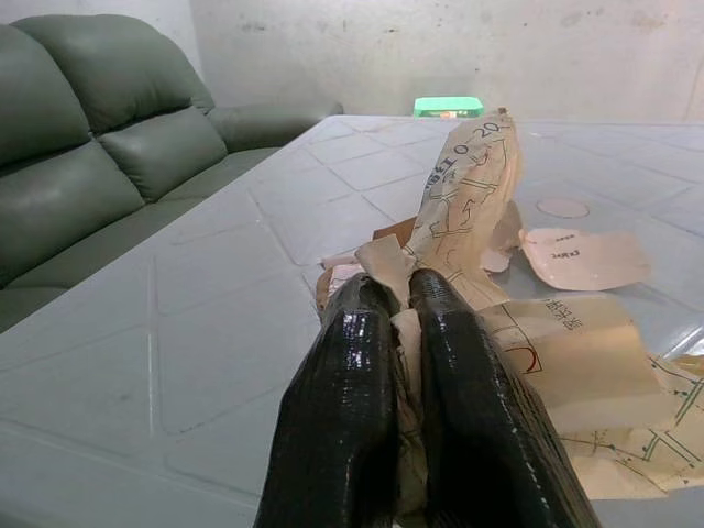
How much further from the camera does the faint round disc near (562,206) appear to be than the crumpled paper wrapper near (469,199) (millimeters)? Answer in a sentence.
It's 318 mm deeper.
For this image, is the surface at (660,296) less than 500 mm away from the camera? True or false?
true
What distance separates the surface at (19,279) from the crumpled paper wrapper near (469,199) (millimeters)? Tell me briefly.
Approximately 1172 mm.
Estimate depth: the surface at (702,201). Answer in millimeters. Tell me briefly.
Somewhere near 423 mm.
How far are the surface at (199,296) and the faint round disc near (562,206) from each other (millimeters)? Tell me briefly.
About 344 mm, straight-line.
